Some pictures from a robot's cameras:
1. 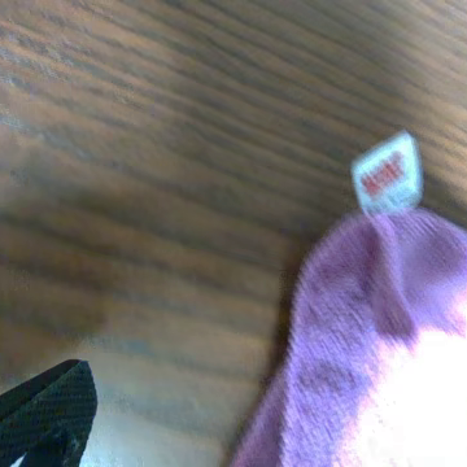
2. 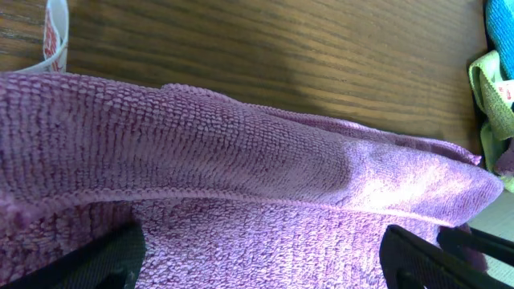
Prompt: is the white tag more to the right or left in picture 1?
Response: right

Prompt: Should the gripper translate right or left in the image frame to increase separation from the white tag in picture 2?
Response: right

